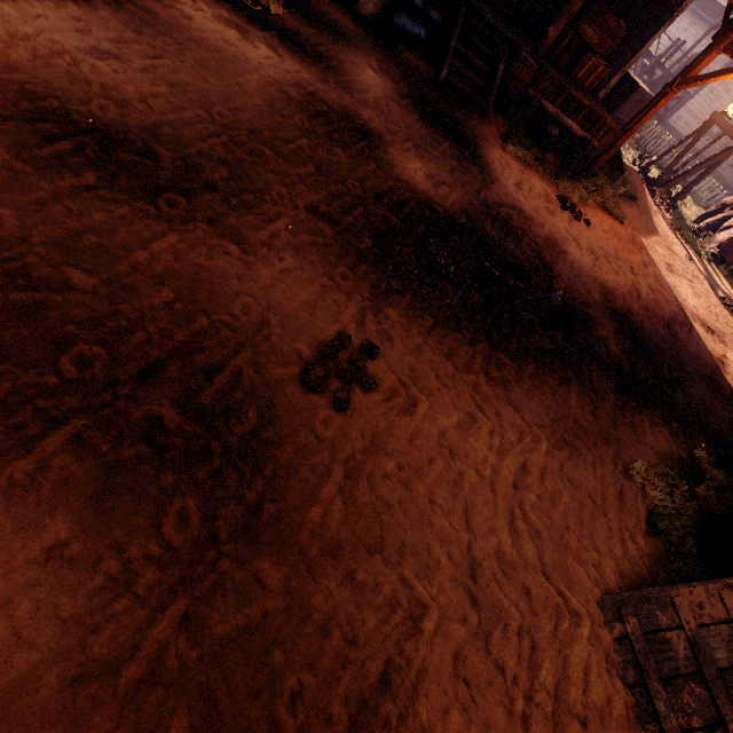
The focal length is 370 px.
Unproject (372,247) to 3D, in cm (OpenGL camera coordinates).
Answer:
(6, 118, -365)

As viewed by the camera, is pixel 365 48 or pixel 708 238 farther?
pixel 708 238

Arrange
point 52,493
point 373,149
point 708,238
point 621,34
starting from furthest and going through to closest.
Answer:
point 708,238, point 621,34, point 373,149, point 52,493

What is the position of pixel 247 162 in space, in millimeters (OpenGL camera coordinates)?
(-1082, 1866, -3346)

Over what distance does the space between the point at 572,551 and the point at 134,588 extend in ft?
10.2

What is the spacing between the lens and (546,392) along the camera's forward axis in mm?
3945

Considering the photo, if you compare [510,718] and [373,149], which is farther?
[373,149]

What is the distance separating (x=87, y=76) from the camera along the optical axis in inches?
114

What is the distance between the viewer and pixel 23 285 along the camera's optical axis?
1.97m

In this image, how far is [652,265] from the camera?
8516mm

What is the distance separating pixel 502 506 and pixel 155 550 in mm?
2358

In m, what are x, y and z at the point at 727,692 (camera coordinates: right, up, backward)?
(2.64, -2.38, -2.68)

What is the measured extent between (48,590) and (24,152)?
2.58 metres

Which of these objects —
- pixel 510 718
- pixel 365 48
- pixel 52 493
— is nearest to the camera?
pixel 52 493

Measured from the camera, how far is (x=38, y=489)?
1623mm

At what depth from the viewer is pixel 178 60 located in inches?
140

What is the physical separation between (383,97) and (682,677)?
7.26 meters

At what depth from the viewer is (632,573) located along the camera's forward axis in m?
3.22

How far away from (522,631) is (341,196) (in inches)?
158

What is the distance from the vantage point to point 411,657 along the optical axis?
2020 millimetres

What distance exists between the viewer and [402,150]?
5.00 m

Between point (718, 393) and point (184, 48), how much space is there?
9389 mm

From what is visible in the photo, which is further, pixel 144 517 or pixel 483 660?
pixel 483 660
